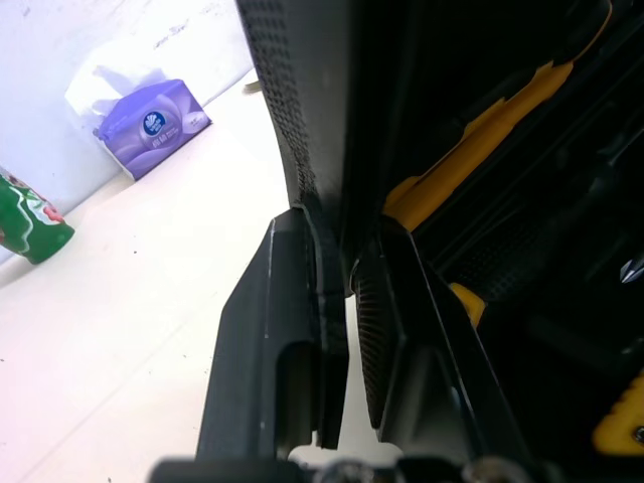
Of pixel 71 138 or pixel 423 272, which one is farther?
pixel 71 138

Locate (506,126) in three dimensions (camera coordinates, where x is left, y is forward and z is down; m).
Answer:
(-0.048, 0.103, -0.030)

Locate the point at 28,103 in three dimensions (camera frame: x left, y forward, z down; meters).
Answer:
(0.360, 0.479, -0.170)

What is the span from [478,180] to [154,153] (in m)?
0.465

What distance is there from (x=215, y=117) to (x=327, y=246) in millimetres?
537

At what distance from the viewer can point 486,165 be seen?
108 mm

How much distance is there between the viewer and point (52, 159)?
50.7 centimetres

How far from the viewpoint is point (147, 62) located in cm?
49.5

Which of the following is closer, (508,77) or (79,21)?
(508,77)

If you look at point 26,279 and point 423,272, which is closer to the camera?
point 423,272

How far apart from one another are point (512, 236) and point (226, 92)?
586 mm

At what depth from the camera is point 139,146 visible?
480mm

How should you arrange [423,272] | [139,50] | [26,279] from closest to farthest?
[423,272]
[26,279]
[139,50]

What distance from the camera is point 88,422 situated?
0.586ft

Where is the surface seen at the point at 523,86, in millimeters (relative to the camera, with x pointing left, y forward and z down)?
(-48, 94, -37)

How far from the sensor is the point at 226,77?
60.5cm

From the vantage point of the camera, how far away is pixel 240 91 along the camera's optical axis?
61.0 centimetres

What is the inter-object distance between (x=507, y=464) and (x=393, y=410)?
18mm

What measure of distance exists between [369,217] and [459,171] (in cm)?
4.5

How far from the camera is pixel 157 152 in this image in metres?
0.491

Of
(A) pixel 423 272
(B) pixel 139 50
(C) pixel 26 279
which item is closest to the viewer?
(A) pixel 423 272

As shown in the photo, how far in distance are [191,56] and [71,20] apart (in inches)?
5.83

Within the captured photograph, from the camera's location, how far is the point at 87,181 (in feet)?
1.755
